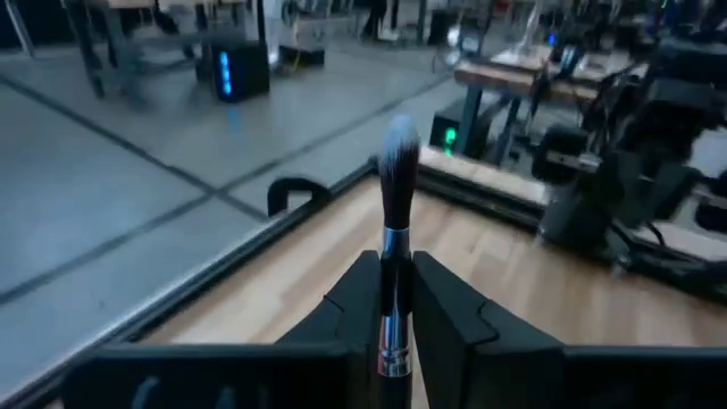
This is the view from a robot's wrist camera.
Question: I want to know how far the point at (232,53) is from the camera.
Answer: About 323.0 centimetres

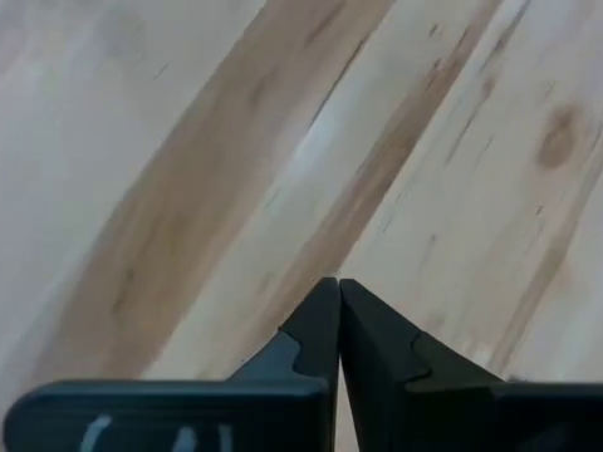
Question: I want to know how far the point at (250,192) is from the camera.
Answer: About 16.5 centimetres

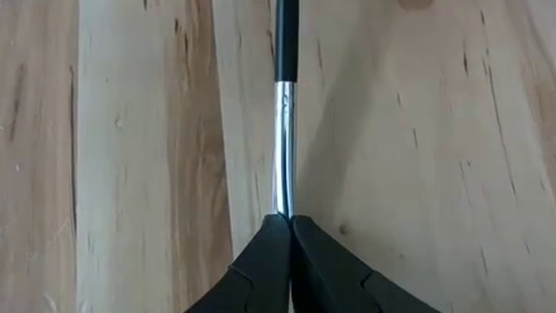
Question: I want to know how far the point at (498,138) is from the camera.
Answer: About 11.7 centimetres

